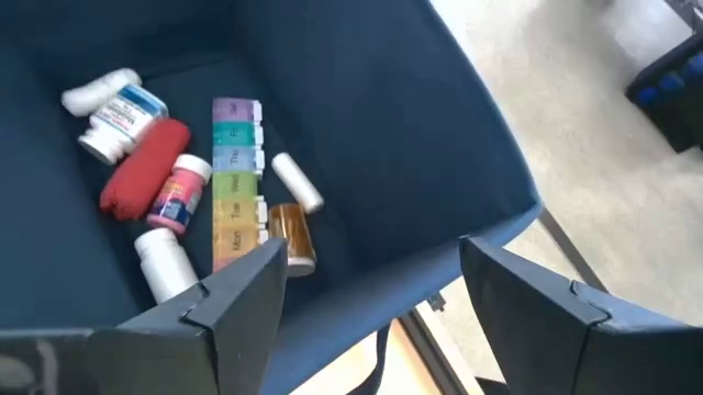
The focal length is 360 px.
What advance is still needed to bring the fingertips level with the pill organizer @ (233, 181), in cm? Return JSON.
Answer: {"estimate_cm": 27.1}
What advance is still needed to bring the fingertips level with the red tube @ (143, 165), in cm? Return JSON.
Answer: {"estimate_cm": 25.2}
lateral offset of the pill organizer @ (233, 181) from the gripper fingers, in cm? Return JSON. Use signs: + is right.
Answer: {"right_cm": -13.7}
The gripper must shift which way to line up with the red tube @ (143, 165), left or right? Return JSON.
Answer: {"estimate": "left"}
